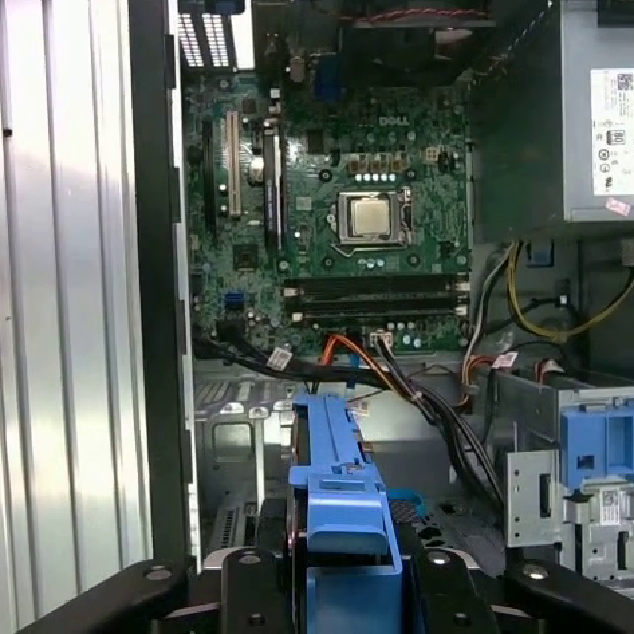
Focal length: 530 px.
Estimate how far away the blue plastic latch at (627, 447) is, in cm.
34.1
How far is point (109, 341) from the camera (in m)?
0.477
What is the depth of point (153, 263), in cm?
30.1
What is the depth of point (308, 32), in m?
0.382
